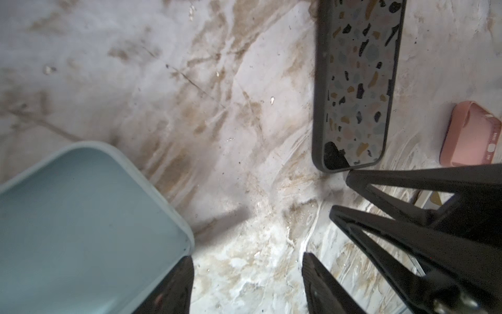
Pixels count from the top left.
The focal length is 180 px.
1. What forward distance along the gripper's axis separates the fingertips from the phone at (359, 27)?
About 83 mm.
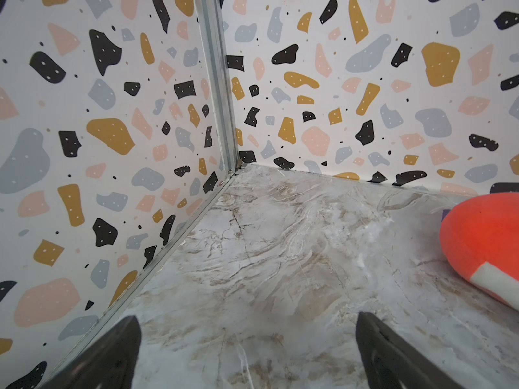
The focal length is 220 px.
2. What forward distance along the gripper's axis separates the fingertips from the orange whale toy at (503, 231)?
About 108 mm.
